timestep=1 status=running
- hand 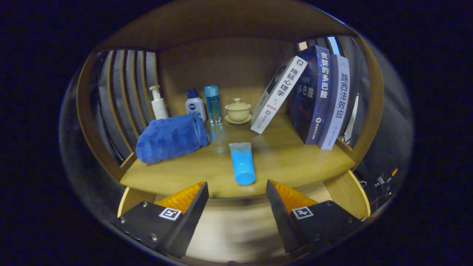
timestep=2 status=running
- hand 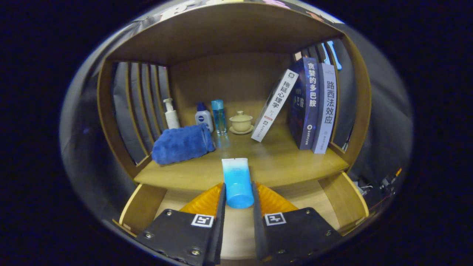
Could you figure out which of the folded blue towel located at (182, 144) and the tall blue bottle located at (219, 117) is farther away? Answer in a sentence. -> The tall blue bottle, it's more distant.
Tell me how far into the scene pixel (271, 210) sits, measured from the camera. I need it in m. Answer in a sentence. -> It's roughly 0.074 m from the lens.
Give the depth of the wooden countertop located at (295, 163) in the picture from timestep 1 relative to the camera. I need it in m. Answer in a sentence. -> Its depth is about 0.215 m.
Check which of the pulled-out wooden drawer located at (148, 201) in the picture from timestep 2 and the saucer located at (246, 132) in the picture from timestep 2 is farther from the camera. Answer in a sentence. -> The saucer, it's more distant.
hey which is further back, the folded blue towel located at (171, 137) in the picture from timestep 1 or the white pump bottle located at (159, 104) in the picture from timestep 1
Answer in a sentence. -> My answer is the white pump bottle.
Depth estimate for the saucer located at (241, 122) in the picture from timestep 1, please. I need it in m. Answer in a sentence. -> The depth is 0.369 m.
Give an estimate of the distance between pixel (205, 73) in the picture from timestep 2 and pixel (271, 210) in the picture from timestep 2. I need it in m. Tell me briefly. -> Roughly 0.514 m.
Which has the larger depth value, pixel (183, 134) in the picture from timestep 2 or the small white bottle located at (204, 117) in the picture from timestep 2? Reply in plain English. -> The small white bottle located at (204, 117) in the picture from timestep 2, by depth.
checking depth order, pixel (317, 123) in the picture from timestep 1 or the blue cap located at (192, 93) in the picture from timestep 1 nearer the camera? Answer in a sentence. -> That would be pixel (317, 123) in the picture from timestep 1.
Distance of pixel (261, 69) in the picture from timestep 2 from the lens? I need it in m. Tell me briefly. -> 0.405 m, roughly.
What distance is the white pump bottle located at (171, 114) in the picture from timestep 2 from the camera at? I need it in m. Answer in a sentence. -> That's 0.391 m.
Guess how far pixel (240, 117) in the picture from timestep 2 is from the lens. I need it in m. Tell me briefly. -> About 0.409 m.
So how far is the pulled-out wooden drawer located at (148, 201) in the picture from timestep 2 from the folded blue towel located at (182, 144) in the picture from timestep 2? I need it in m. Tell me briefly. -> Estimated: 0.218 m.
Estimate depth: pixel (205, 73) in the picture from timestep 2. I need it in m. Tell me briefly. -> 0.407 m.
